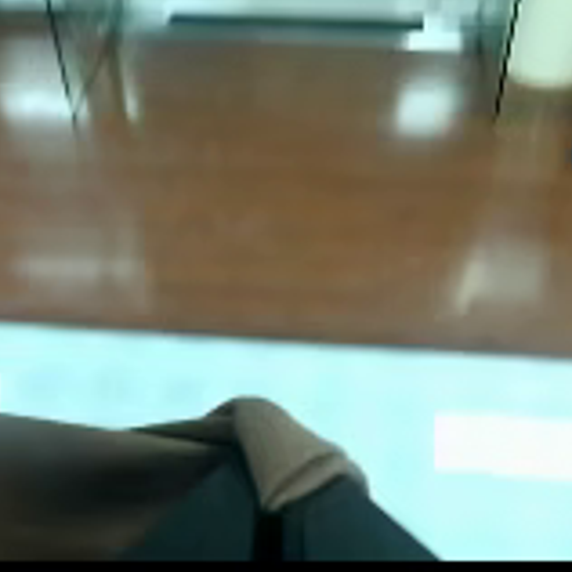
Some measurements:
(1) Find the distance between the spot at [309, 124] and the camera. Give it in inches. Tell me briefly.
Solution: Seen from the camera, the spot at [309, 124] lies at a depth of 50.3in.
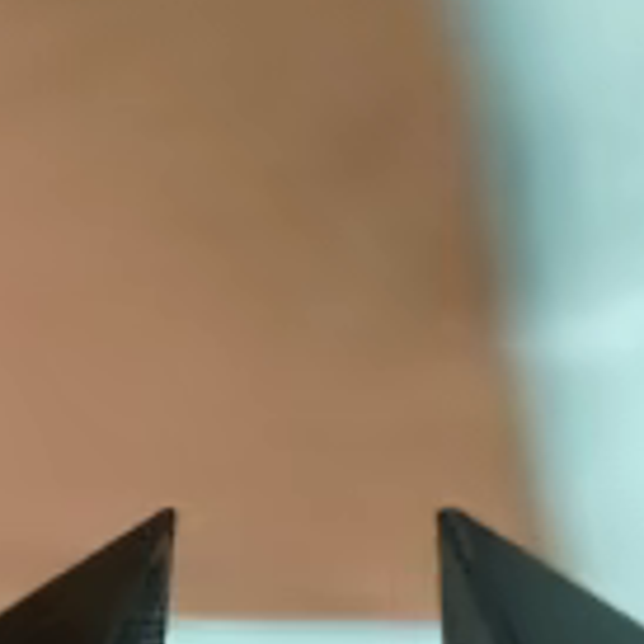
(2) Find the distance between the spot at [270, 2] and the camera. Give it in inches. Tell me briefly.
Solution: Seen from the camera, the spot at [270, 2] lies at a depth of 9.3in.
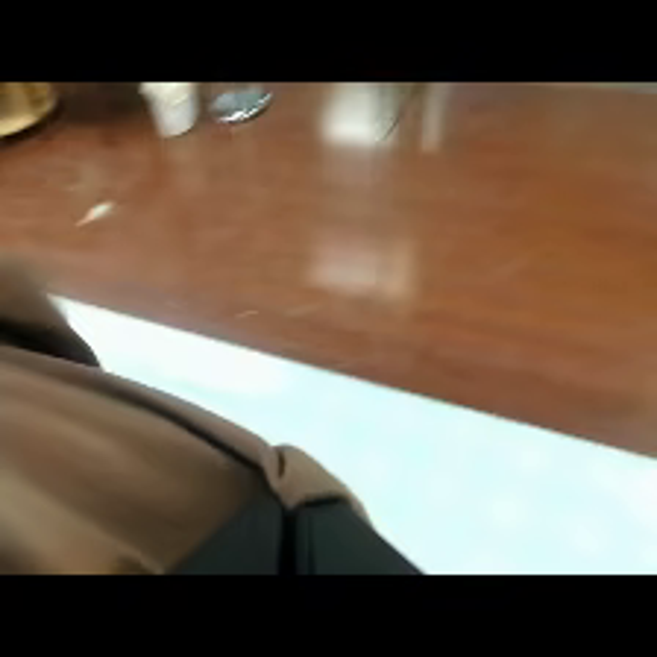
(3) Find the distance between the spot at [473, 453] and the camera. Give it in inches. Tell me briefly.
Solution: Seen from the camera, the spot at [473, 453] lies at a depth of 29.9in.
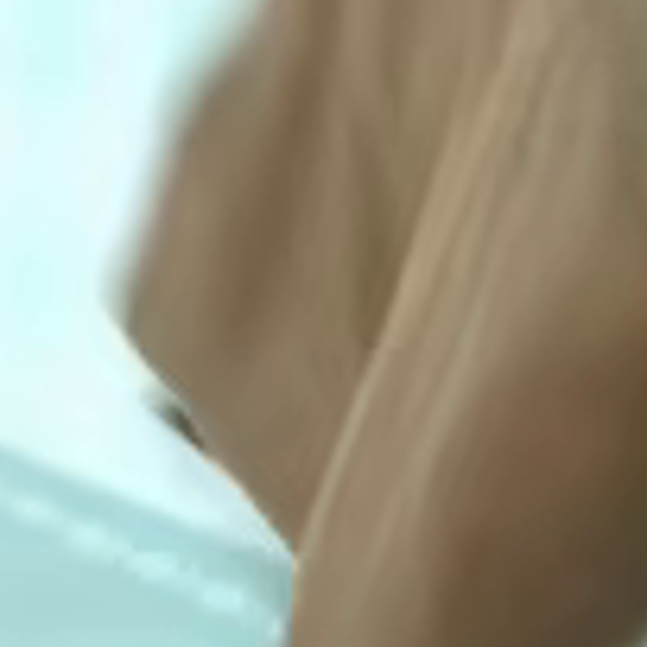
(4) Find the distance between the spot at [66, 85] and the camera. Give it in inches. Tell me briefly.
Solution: Seen from the camera, the spot at [66, 85] lies at a depth of 20.5in.
